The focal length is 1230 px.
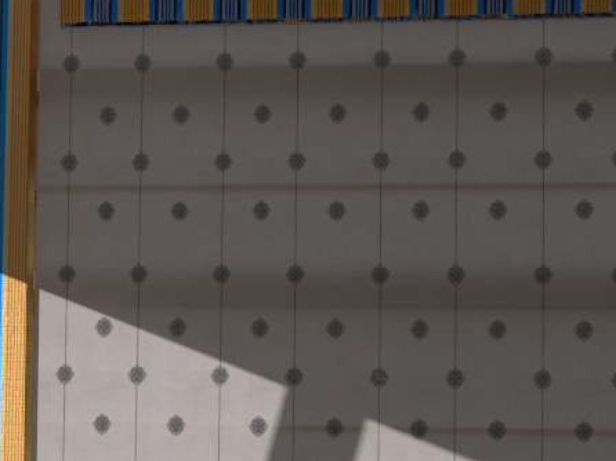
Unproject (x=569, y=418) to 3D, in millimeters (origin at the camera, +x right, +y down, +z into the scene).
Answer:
(1059, 765, 4996)

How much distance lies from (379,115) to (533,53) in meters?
0.68

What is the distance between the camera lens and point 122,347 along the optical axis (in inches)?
201

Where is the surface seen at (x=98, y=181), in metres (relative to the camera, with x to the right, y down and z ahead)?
(-0.89, -0.21, 5.21)

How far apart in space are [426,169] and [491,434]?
1.12m

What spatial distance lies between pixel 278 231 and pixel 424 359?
31.8 inches

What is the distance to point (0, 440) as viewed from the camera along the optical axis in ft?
16.5

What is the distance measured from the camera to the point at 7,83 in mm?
5254

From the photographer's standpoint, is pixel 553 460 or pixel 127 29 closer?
pixel 553 460

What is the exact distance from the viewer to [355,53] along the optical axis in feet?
17.2

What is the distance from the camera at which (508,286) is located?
5.09m

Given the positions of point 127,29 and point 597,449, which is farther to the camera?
point 127,29

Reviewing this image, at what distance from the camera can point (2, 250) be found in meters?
5.15

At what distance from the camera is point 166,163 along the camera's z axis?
5.21 metres

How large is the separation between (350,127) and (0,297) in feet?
5.36

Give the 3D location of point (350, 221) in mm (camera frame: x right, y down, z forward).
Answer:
(173, -35, 5145)

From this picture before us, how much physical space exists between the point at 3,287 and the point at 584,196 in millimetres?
2442

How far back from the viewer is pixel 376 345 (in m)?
5.07

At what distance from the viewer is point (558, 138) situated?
17.0 feet

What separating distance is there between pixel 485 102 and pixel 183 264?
1418 millimetres
